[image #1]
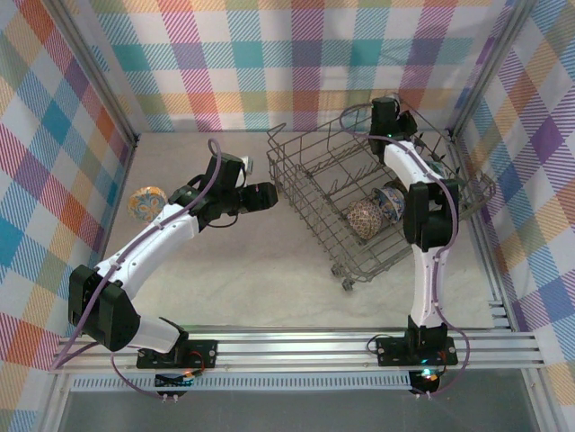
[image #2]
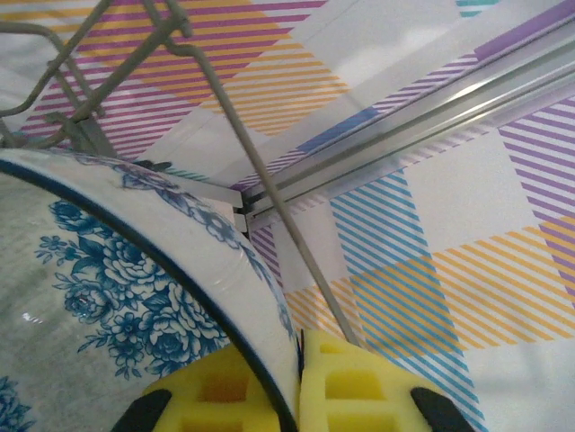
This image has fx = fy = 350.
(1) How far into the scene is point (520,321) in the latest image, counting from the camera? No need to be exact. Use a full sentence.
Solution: Point (520,321) in the latest image has a depth from the camera of 283 mm.
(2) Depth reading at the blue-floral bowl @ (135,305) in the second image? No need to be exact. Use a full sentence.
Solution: Seen from the camera, the blue-floral bowl @ (135,305) in the second image lies at a depth of 126 mm.
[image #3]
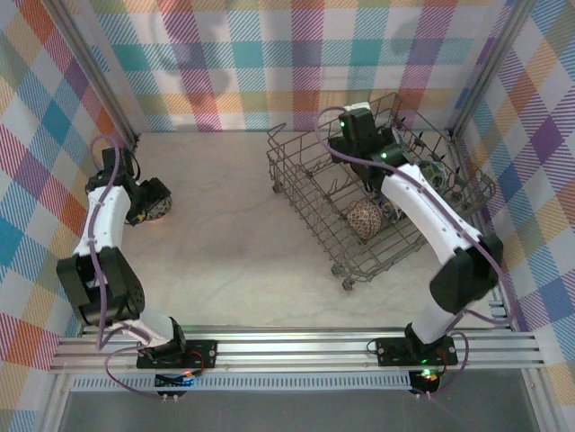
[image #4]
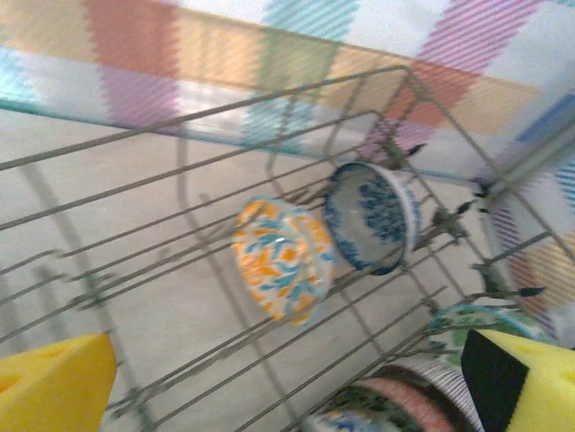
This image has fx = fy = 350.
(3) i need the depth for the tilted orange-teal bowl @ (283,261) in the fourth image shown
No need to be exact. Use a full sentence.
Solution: The estimated depth of the tilted orange-teal bowl @ (283,261) in the fourth image shown from the camera is 357 mm.
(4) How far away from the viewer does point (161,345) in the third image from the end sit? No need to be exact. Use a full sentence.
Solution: The z-distance from the camera to point (161,345) in the third image from the end is 127 mm.
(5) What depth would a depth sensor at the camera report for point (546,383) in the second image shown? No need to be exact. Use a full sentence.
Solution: From the lens, point (546,383) in the second image shown is about 269 mm away.
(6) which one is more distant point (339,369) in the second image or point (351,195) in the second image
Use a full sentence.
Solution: Of the two, point (339,369) in the second image and point (351,195) in the second image, the farther is point (351,195) in the second image.
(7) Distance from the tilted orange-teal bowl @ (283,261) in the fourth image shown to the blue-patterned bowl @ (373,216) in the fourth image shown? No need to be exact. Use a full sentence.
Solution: The Euclidean distance from the blue-patterned bowl @ (373,216) in the fourth image shown to the tilted orange-teal bowl @ (283,261) in the fourth image shown measures 113 mm.
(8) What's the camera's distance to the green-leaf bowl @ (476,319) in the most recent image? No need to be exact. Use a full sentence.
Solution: The green-leaf bowl @ (476,319) in the most recent image has a depth from the camera of 332 mm.
